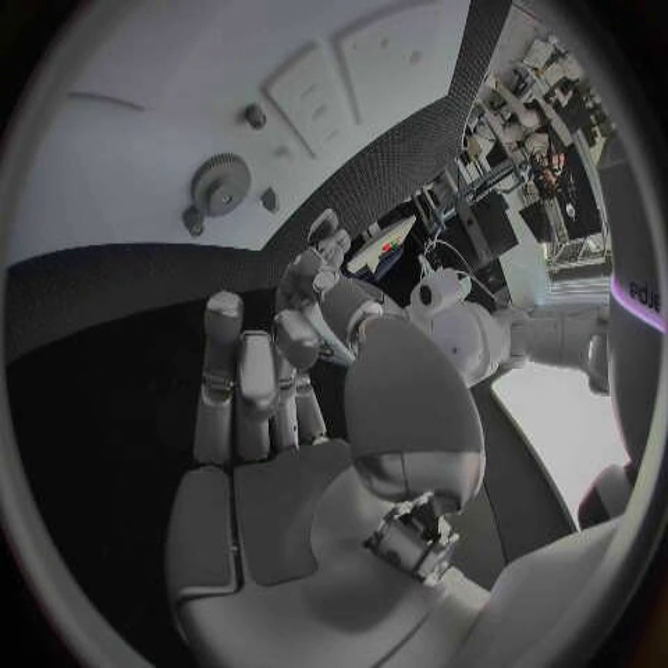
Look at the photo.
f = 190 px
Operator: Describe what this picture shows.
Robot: A wide, round fisheye view shows a grey and white robot hand in front of a pale surface holding a ribbed gear and other small parts, with another robot arm and a cluttered workspace in the background.
Operator: How far away does the grey gear at (x=220, y=181) sit from the point where this was shot, in cm?
Robot: 13.0 centimeters
Operator: Taking 10 centimeters as the threshold, is the point at (x=355, y=124) beyond it from the camera?
Robot: yep
Operator: Taking depth into account, what's the distance between the point at (x=238, y=169) and the grey gear at (x=220, y=181), in cm?
Robot: 1.9 centimeters
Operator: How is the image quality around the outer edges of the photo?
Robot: The edges are dark and strongly curved, as with a fisheye lens.
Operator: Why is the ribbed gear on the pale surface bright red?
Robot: It isn't red; the ribbed gear is grey.
